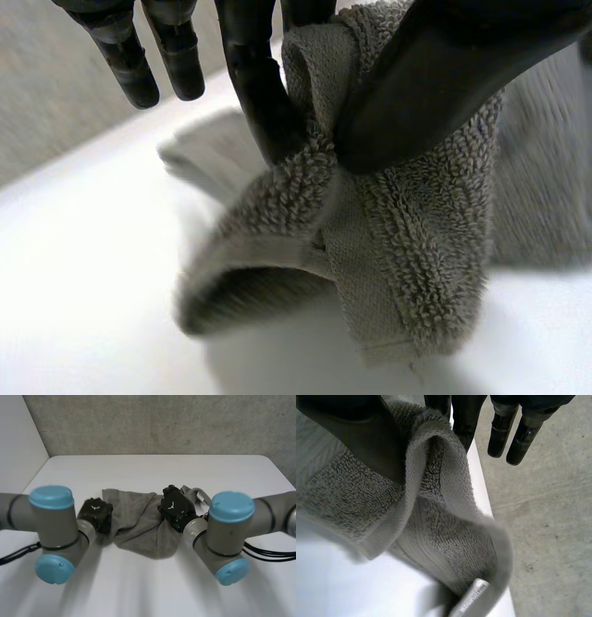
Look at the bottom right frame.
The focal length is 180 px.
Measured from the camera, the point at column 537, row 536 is 55.3 centimetres away.
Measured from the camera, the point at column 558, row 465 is 56.0 centimetres away.
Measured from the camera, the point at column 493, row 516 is 63.8 centimetres away.
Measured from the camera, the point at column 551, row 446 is 58.0 centimetres away.
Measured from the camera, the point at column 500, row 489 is 64.1 centimetres away.
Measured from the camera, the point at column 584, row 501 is 50.7 centimetres away.
